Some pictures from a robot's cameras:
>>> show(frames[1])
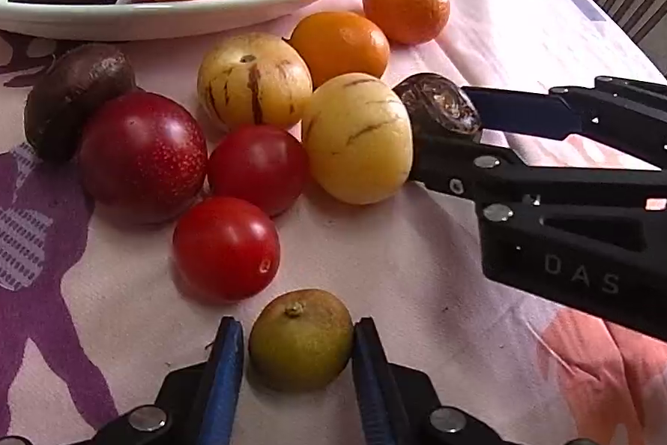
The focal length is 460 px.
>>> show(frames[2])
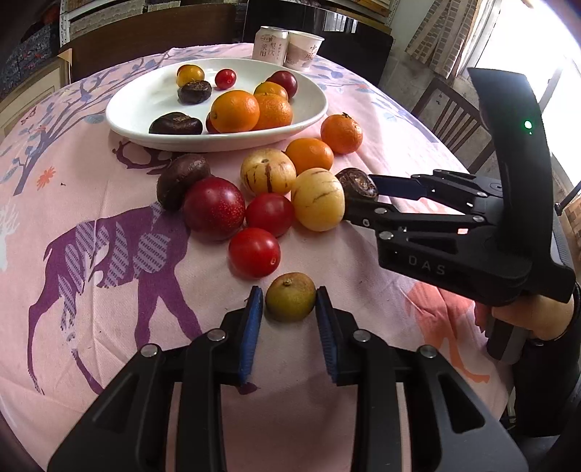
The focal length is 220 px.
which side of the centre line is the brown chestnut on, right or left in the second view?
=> Left.
